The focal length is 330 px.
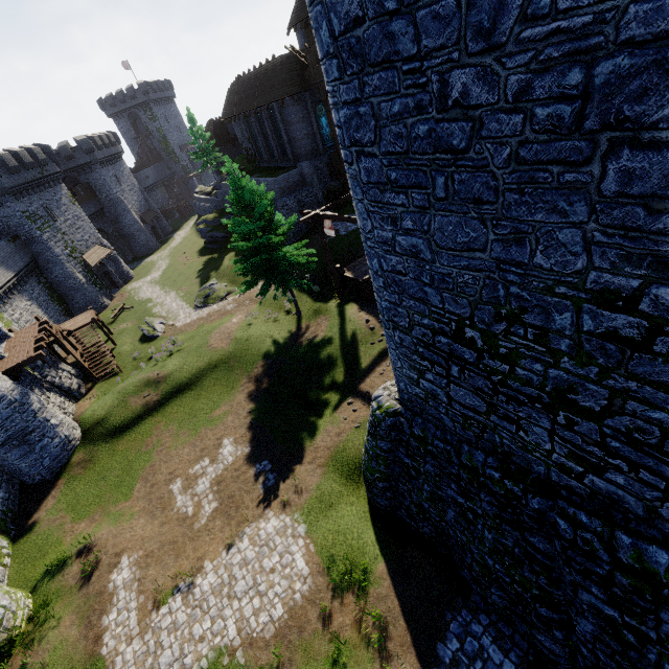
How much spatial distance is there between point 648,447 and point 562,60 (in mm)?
4637

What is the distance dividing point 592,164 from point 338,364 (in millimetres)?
17175

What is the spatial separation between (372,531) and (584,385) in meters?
10.0

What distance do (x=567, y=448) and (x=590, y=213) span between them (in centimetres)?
394

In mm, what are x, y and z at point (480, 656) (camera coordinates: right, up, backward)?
(3736, -8262, -8570)

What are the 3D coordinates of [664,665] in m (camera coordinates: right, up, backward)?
(5.25, -5.27, -5.32)

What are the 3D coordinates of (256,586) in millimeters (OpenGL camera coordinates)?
(-2701, -8756, -11602)

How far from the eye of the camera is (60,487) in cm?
1848

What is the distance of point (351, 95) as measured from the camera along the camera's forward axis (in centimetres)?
493

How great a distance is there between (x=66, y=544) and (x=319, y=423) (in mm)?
13031

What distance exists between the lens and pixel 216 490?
620 inches

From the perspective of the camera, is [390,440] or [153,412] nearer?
[390,440]

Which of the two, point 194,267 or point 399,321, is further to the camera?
point 194,267

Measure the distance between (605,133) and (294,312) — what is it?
78.1ft

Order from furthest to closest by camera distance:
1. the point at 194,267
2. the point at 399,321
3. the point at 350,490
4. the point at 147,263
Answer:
the point at 147,263 > the point at 194,267 > the point at 350,490 > the point at 399,321

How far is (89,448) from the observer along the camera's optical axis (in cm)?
2005

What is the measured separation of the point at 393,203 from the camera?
18.0ft

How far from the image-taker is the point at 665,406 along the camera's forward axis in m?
3.90

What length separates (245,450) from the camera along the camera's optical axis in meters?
17.2

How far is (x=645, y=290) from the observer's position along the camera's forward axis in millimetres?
3416

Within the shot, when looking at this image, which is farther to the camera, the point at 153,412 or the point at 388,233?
the point at 153,412

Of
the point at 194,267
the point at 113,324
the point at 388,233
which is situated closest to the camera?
the point at 388,233

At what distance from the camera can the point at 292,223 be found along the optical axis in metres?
21.2
